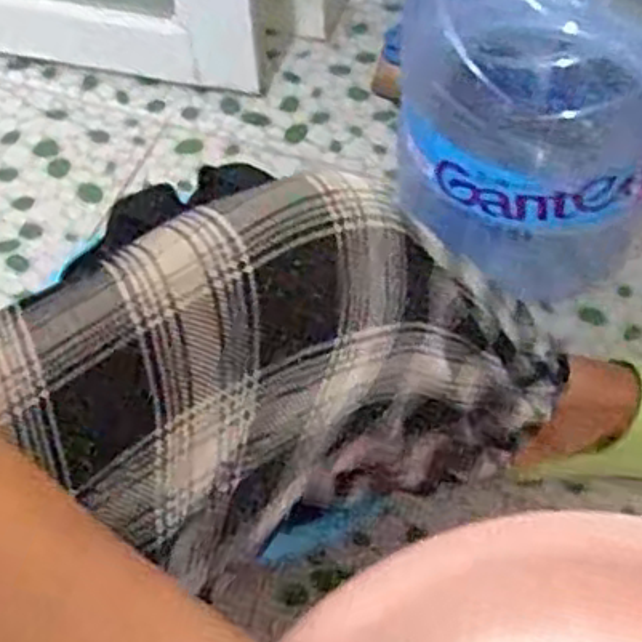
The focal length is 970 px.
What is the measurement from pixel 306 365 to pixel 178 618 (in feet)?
0.37

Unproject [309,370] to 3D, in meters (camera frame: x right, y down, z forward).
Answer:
(-0.005, 0.021, 0.425)

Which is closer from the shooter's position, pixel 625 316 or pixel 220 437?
pixel 220 437

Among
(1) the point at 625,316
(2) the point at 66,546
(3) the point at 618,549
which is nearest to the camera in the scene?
(2) the point at 66,546

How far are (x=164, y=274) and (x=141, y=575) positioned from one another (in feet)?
0.40

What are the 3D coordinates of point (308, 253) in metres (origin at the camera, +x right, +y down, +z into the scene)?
(-0.005, -0.030, 0.425)

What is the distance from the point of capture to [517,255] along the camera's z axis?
3.046 feet

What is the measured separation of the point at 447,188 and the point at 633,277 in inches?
12.27

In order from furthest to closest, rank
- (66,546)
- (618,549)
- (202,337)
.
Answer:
(618,549) → (202,337) → (66,546)

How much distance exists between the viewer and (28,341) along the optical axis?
418mm

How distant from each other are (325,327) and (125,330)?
85 millimetres

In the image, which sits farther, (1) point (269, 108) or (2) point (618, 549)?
(1) point (269, 108)

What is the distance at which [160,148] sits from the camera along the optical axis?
1.08 metres

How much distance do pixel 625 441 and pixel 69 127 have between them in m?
0.70

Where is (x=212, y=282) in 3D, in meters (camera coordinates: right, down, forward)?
(-0.046, -0.017, 0.413)

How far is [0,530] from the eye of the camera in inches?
13.96

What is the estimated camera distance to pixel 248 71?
110.7 cm

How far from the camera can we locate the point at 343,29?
115.2 cm

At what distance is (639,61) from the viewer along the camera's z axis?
0.87m

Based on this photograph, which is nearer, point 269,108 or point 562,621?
point 562,621

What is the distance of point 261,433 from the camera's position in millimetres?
426

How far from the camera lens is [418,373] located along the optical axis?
50.3 cm

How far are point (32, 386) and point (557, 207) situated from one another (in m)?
0.49
